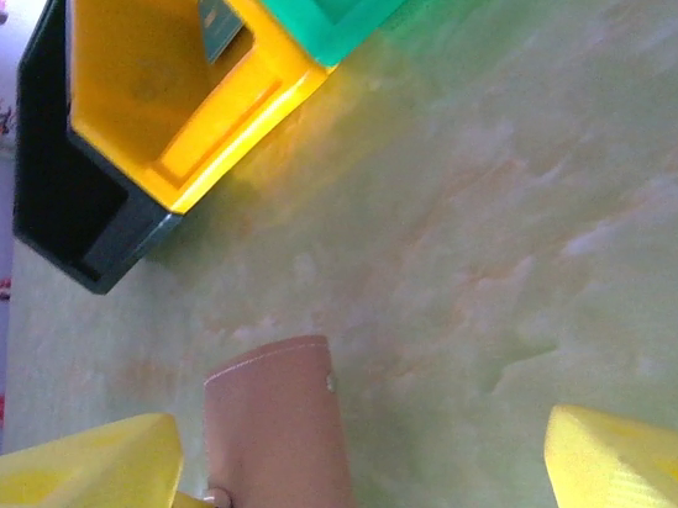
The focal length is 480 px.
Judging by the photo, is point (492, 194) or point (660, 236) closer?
point (660, 236)

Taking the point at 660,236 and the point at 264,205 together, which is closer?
the point at 660,236

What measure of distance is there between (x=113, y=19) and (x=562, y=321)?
27.9cm

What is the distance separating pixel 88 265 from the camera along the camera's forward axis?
0.319 metres

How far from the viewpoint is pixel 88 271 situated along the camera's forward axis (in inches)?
12.56

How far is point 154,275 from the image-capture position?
33.9 cm

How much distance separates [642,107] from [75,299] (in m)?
0.472

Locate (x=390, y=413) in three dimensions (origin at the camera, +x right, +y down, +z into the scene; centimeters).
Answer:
(2.0, 6.0, 18.1)

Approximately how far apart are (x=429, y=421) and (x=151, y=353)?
0.227 m

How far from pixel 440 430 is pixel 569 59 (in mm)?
128

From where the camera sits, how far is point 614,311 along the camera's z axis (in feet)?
0.425

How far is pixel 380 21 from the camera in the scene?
16.8 cm

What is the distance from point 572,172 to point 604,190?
11 millimetres

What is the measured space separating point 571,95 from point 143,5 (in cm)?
26.1

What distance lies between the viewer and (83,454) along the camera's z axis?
0.075 meters

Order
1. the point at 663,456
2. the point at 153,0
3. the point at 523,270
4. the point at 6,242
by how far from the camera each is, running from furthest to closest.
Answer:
the point at 6,242, the point at 153,0, the point at 523,270, the point at 663,456

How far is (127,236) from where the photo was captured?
0.935ft

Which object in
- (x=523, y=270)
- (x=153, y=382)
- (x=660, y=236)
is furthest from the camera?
(x=153, y=382)

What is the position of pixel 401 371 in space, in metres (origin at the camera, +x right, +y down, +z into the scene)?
(0.024, 0.044, 0.179)

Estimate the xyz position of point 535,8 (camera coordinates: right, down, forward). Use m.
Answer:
(0.065, -0.082, 0.155)

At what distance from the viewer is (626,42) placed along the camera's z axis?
13.3 cm

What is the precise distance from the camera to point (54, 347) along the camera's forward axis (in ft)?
1.597

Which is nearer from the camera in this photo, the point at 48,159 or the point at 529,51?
the point at 529,51
